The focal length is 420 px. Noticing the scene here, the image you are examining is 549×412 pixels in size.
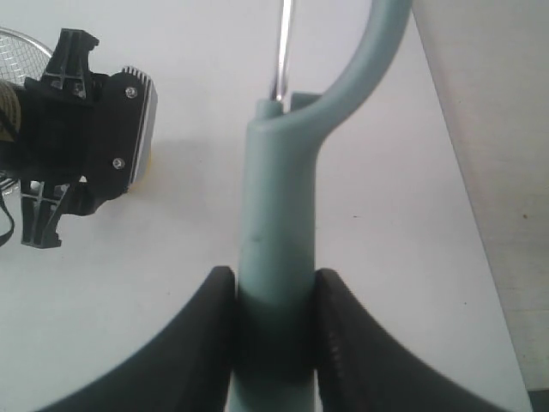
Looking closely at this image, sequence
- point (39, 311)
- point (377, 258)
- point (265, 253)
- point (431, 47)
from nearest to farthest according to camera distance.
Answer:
point (265, 253)
point (39, 311)
point (377, 258)
point (431, 47)

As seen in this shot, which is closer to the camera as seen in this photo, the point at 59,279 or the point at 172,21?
the point at 59,279

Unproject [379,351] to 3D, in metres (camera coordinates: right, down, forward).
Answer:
(0.019, 0.030, 0.077)

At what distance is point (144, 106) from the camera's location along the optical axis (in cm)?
25.8

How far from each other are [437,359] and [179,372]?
14.10 inches

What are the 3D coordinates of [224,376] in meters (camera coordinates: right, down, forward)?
(-0.011, 0.043, 0.098)

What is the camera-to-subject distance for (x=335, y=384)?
82 mm

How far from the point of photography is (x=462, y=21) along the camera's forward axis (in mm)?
583

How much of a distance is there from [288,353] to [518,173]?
0.465 meters

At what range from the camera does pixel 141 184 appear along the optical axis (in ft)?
1.368

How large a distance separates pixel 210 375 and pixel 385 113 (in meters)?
0.452

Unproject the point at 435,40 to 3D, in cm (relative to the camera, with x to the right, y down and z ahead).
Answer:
(21.3, -19.3, 56.0)

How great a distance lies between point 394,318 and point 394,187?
0.136 meters

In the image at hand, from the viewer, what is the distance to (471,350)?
0.374 meters

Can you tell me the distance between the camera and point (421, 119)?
0.491m

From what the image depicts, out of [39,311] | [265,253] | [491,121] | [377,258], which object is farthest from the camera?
[491,121]

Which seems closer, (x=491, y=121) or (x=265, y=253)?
(x=265, y=253)

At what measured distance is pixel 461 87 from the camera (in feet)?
1.728

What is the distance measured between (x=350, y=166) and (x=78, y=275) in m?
0.282

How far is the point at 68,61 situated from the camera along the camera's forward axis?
248 millimetres

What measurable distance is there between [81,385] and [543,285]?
427mm

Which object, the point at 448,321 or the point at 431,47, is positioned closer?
the point at 448,321

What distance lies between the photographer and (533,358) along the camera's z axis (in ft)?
1.258
